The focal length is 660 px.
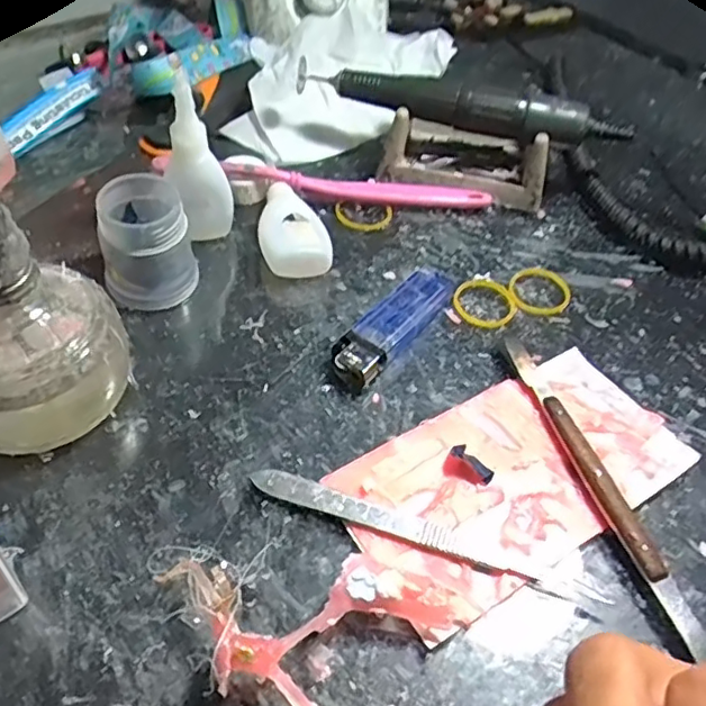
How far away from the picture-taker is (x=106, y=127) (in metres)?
0.452

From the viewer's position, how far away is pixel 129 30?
43.1cm

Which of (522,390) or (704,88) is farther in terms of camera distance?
(704,88)

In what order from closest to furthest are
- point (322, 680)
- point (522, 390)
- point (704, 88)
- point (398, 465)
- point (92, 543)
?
point (322, 680) → point (92, 543) → point (398, 465) → point (522, 390) → point (704, 88)

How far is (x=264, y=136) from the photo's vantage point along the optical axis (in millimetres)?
414

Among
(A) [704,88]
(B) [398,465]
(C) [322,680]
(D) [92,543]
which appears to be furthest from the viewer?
(A) [704,88]

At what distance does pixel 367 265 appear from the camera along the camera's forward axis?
1.162 feet

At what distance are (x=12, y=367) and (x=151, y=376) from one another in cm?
6.7

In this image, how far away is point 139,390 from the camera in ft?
0.949

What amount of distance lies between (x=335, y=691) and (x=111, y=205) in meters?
0.219

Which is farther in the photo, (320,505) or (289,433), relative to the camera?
(289,433)

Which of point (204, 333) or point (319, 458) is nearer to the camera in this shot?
point (319, 458)

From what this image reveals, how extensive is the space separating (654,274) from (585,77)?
9.38 inches

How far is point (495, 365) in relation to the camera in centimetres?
31.1

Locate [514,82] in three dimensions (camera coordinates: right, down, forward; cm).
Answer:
(12.5, -20.9, 50.7)

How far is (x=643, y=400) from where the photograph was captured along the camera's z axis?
0.998 ft

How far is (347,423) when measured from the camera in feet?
0.939

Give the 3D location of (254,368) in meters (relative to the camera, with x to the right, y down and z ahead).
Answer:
(-0.045, 0.007, 0.302)

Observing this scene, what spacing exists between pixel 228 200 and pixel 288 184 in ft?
0.125

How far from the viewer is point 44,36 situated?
49.8 cm

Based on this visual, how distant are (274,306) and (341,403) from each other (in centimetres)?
6.8

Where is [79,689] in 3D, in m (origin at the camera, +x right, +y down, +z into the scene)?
(-0.088, 0.109, 0.212)

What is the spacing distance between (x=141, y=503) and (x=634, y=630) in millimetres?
190
